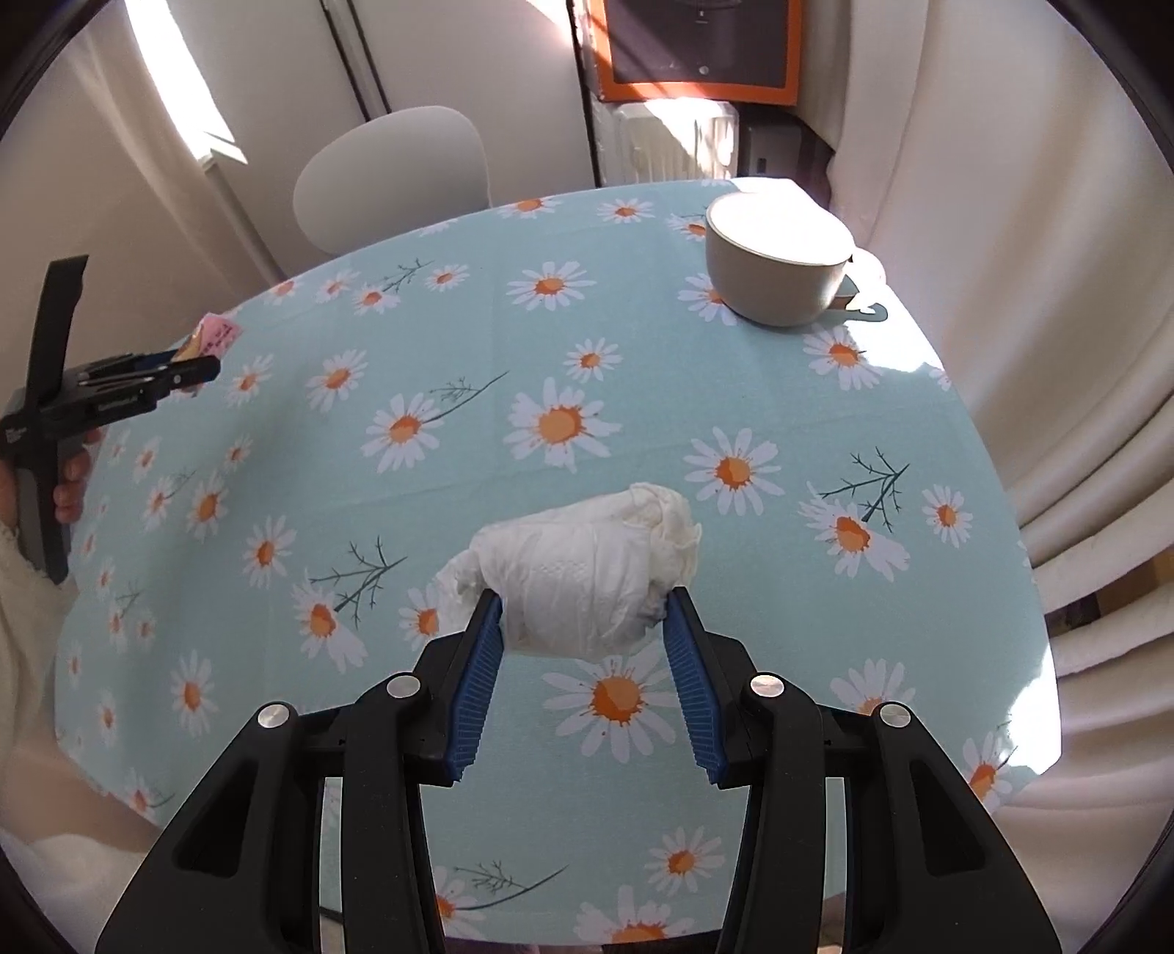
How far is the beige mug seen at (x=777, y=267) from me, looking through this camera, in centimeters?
Estimated at 22.4 centimeters.
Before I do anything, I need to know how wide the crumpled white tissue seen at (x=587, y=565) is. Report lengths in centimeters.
Around 4.5 centimeters, I'd say.
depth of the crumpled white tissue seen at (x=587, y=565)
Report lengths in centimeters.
Maybe 11.2 centimeters.
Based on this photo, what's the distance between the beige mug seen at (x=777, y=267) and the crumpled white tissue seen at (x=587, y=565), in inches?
Somewhere around 8.7 inches.
